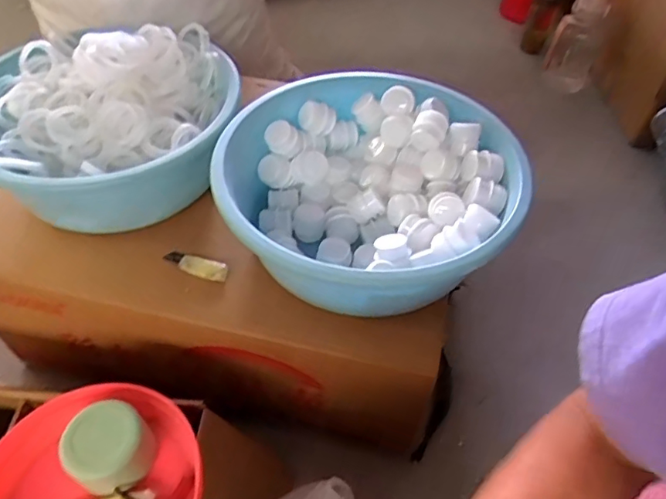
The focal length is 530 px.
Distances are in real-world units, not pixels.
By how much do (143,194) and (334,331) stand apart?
0.294m

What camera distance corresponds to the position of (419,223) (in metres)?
0.648

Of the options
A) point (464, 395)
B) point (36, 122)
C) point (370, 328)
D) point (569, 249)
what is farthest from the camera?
point (569, 249)

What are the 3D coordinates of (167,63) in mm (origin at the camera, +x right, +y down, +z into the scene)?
(-246, -275, 791)

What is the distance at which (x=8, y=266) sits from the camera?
0.694 meters

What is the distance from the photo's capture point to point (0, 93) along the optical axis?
751 mm

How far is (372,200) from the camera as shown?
698 millimetres

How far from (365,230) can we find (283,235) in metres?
0.111

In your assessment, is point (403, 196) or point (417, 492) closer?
point (403, 196)

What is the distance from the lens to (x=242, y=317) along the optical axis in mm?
653

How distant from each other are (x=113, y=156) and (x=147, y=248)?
0.128 metres

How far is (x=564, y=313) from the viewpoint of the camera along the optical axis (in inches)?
61.37

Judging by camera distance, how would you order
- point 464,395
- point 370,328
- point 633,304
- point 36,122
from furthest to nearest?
point 464,395 → point 36,122 → point 370,328 → point 633,304

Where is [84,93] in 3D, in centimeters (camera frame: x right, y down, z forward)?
(-34.4, -21.6, 74.0)

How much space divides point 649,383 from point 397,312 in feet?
1.213

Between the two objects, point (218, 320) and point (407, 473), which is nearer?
point (218, 320)

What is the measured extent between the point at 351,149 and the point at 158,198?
304mm

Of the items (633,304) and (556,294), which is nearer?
(633,304)

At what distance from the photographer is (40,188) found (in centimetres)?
61.9

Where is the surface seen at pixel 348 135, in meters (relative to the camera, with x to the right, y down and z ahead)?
(0.024, -0.171, 0.803)

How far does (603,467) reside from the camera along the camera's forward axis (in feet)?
1.102

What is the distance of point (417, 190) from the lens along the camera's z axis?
2.408 ft

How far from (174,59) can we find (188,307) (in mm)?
377
